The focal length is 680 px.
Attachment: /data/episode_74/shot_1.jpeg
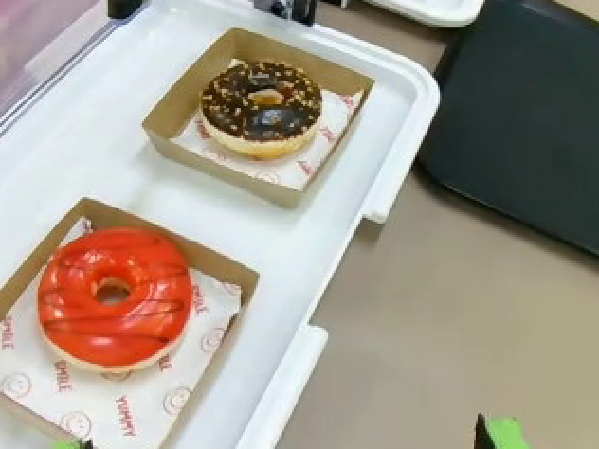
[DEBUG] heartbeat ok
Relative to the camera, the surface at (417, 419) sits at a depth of 40 cm.
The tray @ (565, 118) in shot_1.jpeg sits 60 cm from the camera.
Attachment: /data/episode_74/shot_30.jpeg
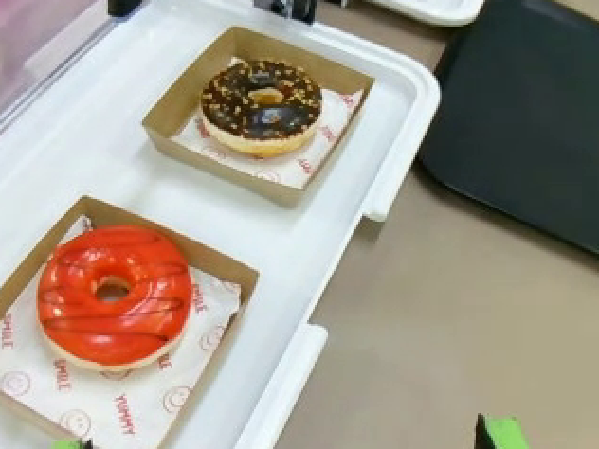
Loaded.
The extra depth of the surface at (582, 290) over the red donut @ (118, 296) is 9 cm.
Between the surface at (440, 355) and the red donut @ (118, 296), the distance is 21 cm.
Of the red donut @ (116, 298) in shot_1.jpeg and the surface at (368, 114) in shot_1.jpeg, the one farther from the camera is the surface at (368, 114) in shot_1.jpeg.
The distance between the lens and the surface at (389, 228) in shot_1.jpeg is 49 cm.
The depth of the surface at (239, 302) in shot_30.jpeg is 42 cm.
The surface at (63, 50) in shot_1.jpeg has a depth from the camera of 29 cm.
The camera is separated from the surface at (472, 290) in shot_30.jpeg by 47 cm.
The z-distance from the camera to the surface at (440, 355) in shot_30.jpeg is 43 cm.
